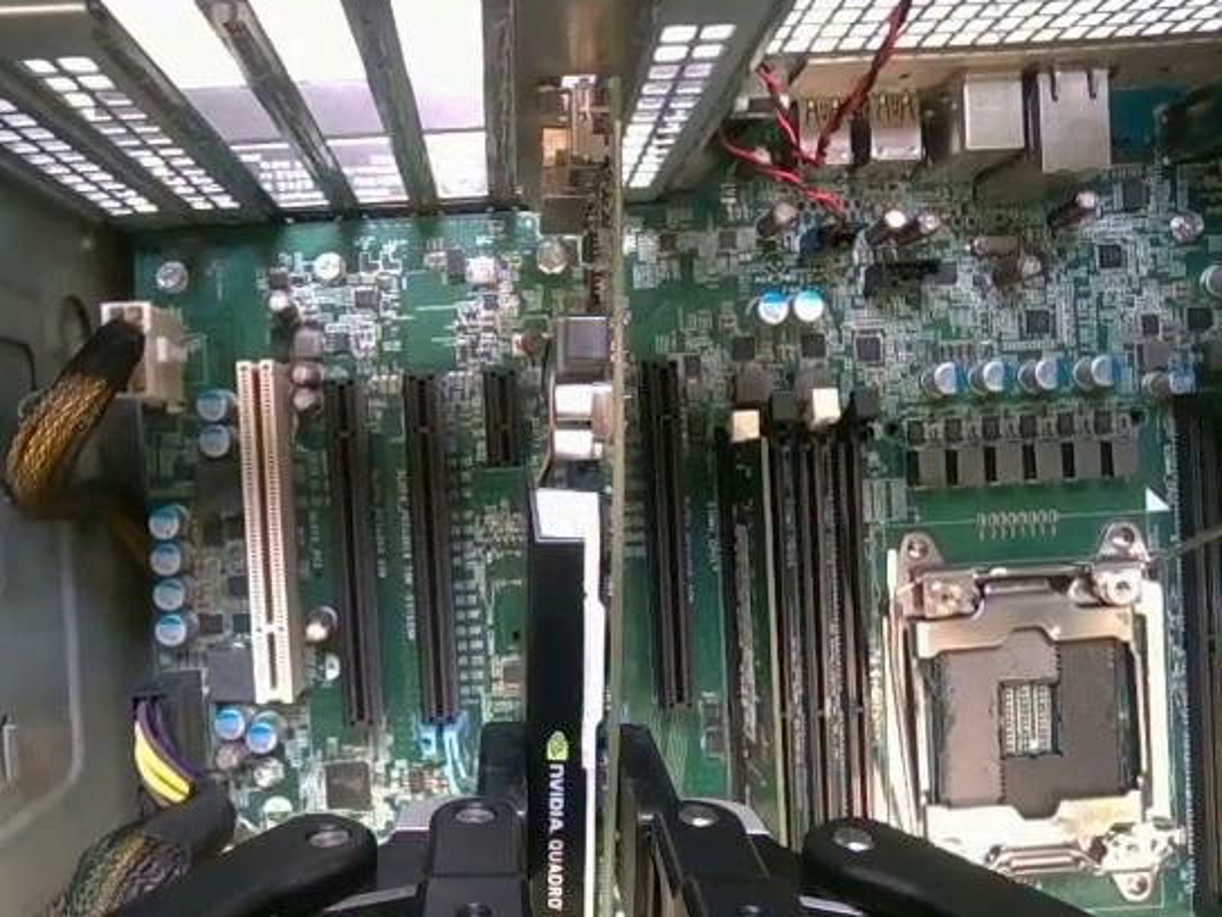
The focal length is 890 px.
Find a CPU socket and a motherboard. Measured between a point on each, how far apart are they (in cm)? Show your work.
CPU socket: pixel (1020, 718), depth ≈ 23.4 cm
Motherboard: pixel (998, 380), depth ≈ 22.4 cm
Offset across the image ≈ 8.9 cm
Depth offset = 23.4 − 22.4 = 1.0 cm
Straight-line distance = √(offset across the image² + depth offset²) = √(8.9² + 1.0²) = 9.0 cm
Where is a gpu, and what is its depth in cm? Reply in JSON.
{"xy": [560, 675], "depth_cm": 14.2}
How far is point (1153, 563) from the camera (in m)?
0.234
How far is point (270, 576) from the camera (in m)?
0.223
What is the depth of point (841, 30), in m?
0.182
